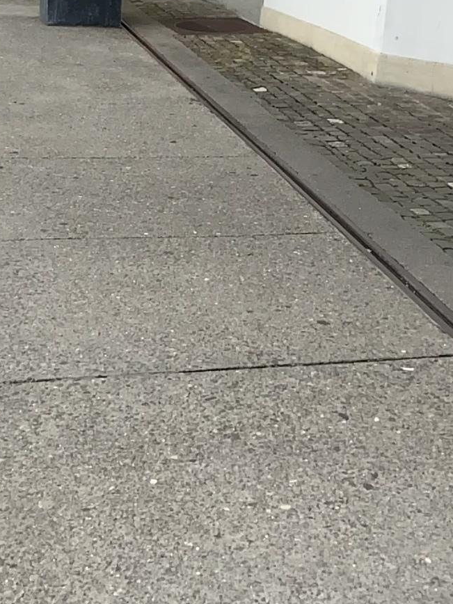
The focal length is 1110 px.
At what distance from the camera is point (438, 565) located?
239 cm

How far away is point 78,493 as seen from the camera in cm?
256

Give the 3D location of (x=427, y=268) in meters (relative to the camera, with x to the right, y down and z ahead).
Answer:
(0.72, -0.12, 4.00)

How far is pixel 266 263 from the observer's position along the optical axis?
13.1ft

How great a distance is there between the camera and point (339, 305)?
3.68 meters

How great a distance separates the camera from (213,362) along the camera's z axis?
3.23 m

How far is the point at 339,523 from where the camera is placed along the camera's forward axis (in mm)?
2504

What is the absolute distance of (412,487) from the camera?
266 centimetres

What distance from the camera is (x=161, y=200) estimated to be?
455cm

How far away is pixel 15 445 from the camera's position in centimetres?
273
